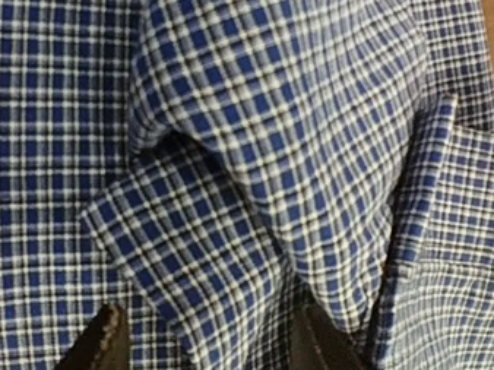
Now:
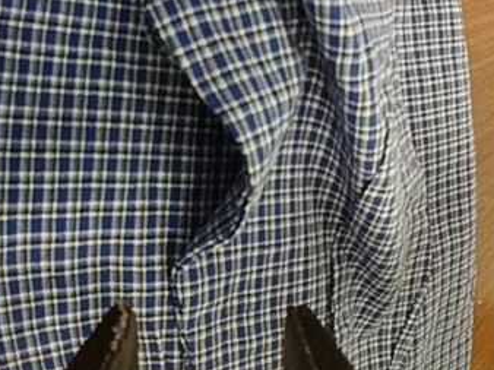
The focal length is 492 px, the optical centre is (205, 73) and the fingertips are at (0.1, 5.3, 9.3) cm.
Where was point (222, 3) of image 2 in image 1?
[170, 194]
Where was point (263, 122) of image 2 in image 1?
[223, 322]
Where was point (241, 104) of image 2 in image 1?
[198, 311]
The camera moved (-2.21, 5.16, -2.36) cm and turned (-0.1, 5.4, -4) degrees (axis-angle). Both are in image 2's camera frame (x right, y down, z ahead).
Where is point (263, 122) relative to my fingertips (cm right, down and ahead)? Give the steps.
Same point in image 1: (223, 322)
Lens distortion: too large to triangulate
Estimated depth ≈ 13.1 cm
Right of the camera = (x - centre x) · depth / focal length = (263 - 205) · 13.1 / 492 = 1.5 cm
Down from the camera = (y - centre y) · depth / focal length = (122 - 73) · 13.1 / 492 = 1.3 cm
Offset = (right, down, depth) - fingertips = (1.5, 1.3, 13.1) - (0.1, 5.3, 9.3) = (1.4, -4.0, 3.8) cm
Between the fingers? no
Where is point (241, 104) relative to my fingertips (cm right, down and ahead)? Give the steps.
Same point in image 1: (198, 311)
Lens distortion: too large to triangulate
Estimated depth ≈ 12.8 cm
Right of the camera = (x - centre x) · depth / focal length = (241 - 205) · 12.8 / 492 = 0.9 cm
Down from the camera = (y - centre y) · depth / focal length = (104 - 73) · 12.8 / 492 = 0.8 cm
Offset = (right, down, depth) - fingertips = (0.9, 0.8, 12.8) - (0.1, 5.3, 9.3) = (0.8, -4.5, 3.5) cm
Between the fingers? no
